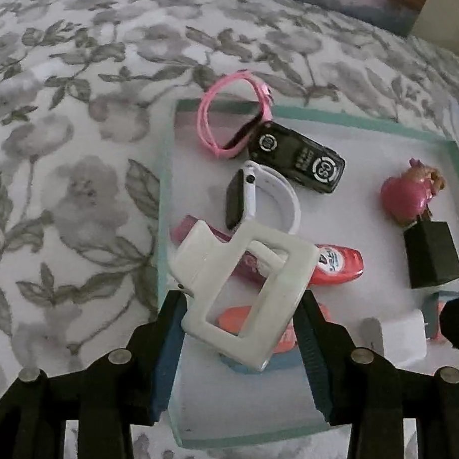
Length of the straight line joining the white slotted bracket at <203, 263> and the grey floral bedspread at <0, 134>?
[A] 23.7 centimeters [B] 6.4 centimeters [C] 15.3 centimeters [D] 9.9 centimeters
A
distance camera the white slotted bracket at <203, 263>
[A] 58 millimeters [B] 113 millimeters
B
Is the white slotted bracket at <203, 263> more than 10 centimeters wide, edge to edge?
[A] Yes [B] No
B
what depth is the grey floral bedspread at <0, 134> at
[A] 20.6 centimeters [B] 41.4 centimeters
A
